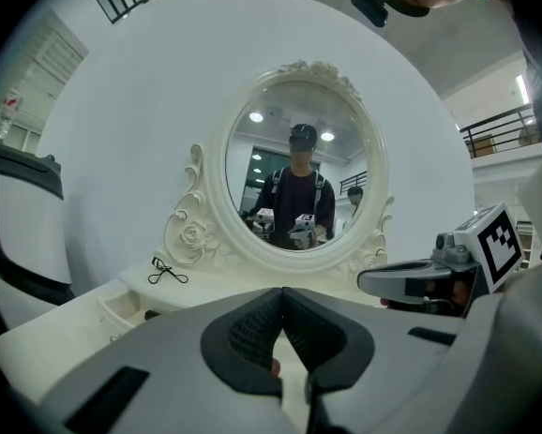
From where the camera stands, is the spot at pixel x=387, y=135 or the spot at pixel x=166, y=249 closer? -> Looks like the spot at pixel x=166, y=249.
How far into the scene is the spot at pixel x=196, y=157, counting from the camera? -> I'd say 0.333 m.
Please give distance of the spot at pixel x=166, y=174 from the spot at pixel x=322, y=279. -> Around 0.526 m, point to point.
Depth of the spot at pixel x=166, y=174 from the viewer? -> About 0.343 m from the camera.
